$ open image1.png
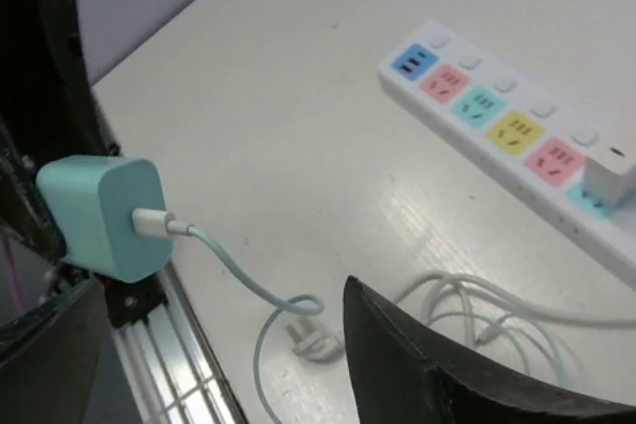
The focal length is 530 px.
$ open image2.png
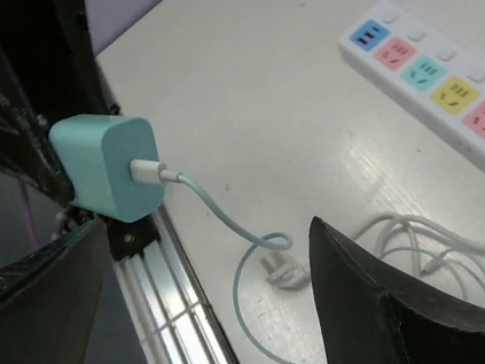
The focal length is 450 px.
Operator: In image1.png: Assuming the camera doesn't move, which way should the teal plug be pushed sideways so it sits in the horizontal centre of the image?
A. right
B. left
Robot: A. right
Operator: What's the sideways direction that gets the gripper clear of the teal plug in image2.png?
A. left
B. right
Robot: B. right
